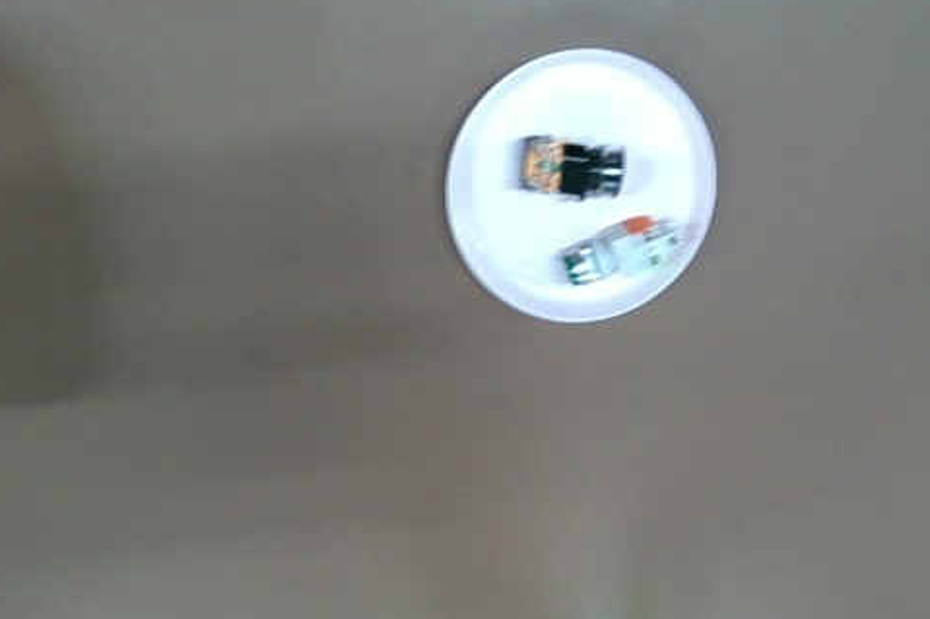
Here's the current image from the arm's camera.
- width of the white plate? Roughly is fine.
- 19 cm
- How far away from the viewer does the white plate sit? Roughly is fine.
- 50 cm
